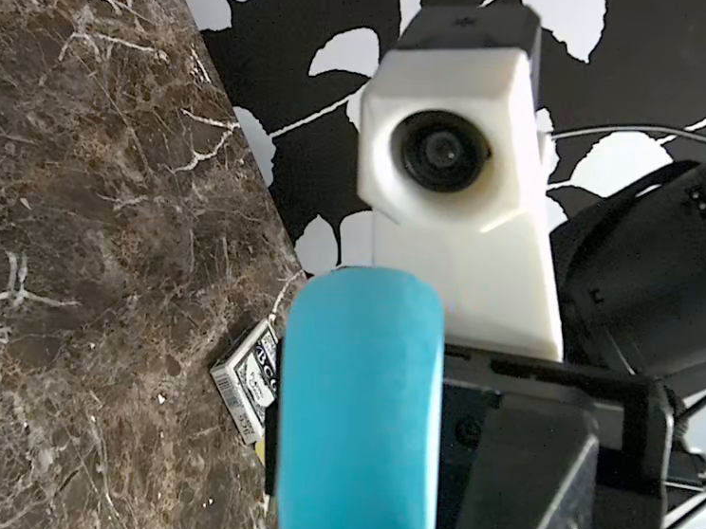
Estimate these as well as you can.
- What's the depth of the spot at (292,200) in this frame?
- around 83.3cm
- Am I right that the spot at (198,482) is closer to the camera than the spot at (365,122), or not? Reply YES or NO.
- NO
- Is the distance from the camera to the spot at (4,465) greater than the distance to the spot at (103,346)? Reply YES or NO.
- NO
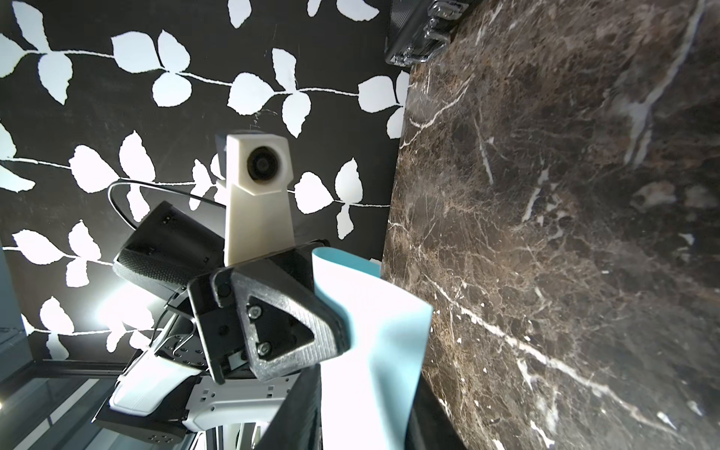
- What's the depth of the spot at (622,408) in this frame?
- around 12.6cm
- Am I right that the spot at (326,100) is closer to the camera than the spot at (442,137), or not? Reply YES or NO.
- NO
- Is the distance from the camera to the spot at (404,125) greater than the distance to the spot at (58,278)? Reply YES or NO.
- NO
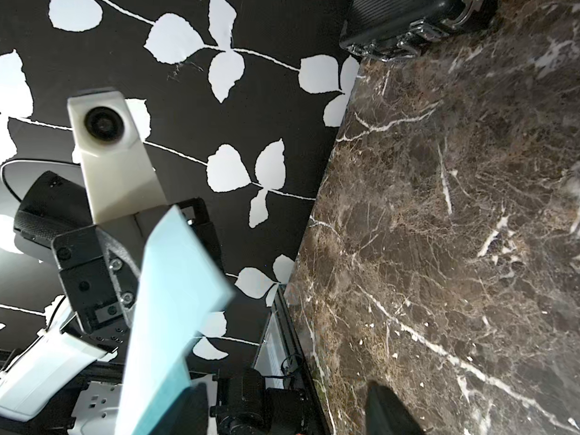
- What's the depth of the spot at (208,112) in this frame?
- around 63.2cm
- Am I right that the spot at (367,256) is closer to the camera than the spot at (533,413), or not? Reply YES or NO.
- NO
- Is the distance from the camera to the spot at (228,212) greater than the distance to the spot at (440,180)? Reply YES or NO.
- YES
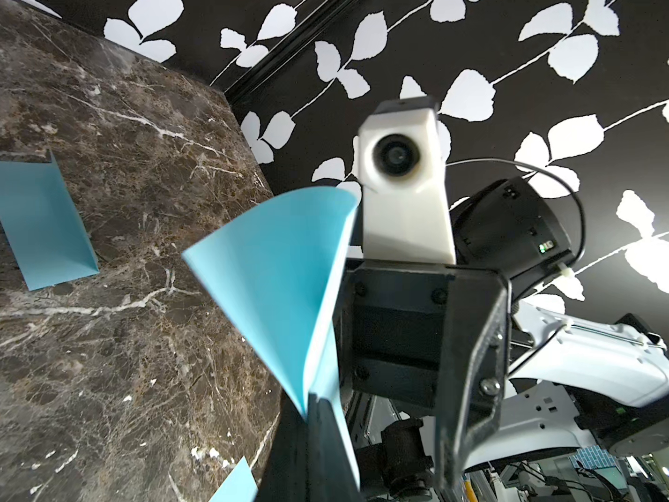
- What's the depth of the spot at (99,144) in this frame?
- around 36.4cm
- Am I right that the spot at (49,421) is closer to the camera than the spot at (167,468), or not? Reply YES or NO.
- YES
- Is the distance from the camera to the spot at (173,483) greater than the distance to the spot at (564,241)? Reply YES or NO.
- YES
